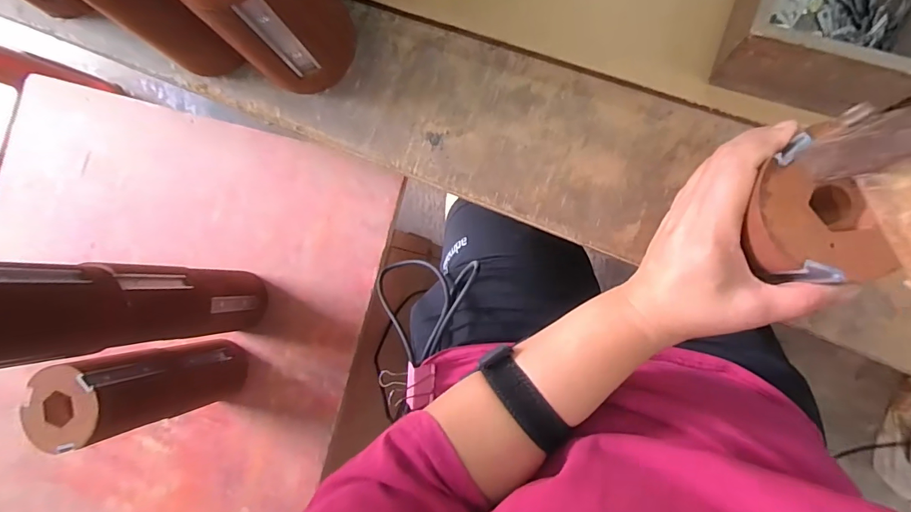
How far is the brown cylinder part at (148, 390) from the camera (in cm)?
49.6
